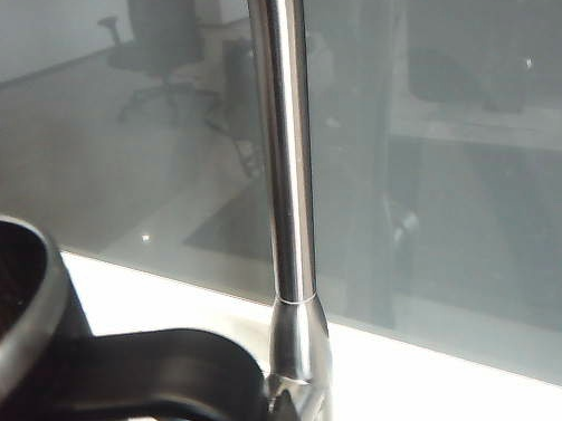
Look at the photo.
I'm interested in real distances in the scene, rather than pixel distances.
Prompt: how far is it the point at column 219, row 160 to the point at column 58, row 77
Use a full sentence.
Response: The segment joining the point at column 219, row 160 and the point at column 58, row 77 has a length of 144 millimeters.

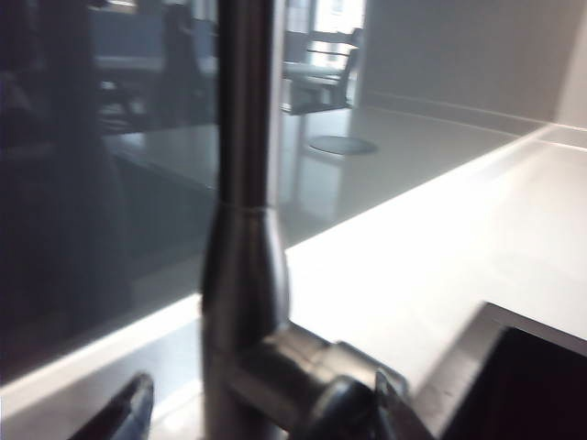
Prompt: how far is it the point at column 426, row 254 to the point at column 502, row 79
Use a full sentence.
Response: The segment joining the point at column 426, row 254 and the point at column 502, row 79 has a length of 360 millimeters.

